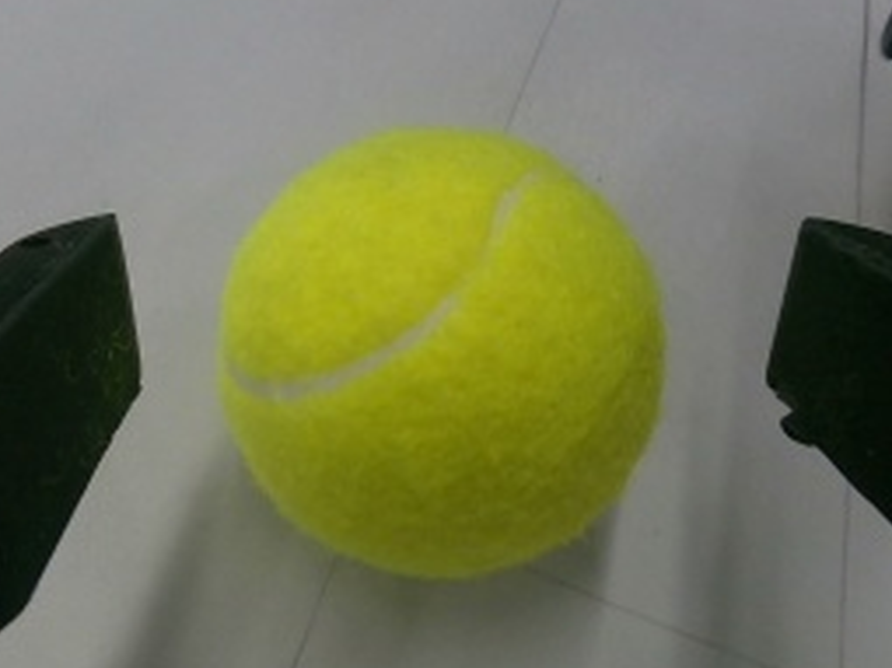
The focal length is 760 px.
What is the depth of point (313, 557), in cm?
13.2
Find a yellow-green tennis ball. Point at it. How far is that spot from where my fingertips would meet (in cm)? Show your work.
Where the fingertips would meet: pixel (438, 289), depth ~ 10.8 cm
Yellow-green tennis ball: pixel (446, 330), depth ~ 8.7 cm
Forward = object depth - fingertip depth = 8.7 - 10.8 = -2.1 cm
Right of the fingertips ~ 0.0 cm
Down from the fingertips ~ 0.6 cm
Distance = sqrt(forward**2 + right**2 + down**2) = sqrt((-2.1)**2 + 0.0**2 + 0.6**2) = 2.2 cm
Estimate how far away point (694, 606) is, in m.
0.139
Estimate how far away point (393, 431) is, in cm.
8.9
